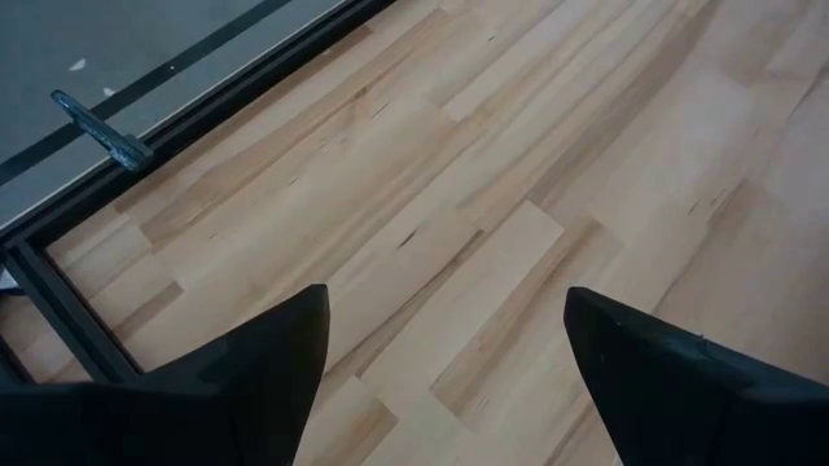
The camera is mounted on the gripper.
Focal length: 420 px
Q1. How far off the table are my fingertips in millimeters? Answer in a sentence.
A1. I'd estimate 221 mm.

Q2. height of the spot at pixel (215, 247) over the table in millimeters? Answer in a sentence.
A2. It's 0 mm up.

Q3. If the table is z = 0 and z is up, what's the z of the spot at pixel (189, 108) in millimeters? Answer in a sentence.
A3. It's 17 mm up.

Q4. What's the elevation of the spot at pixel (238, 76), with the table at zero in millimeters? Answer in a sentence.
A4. Its height is 16 mm.

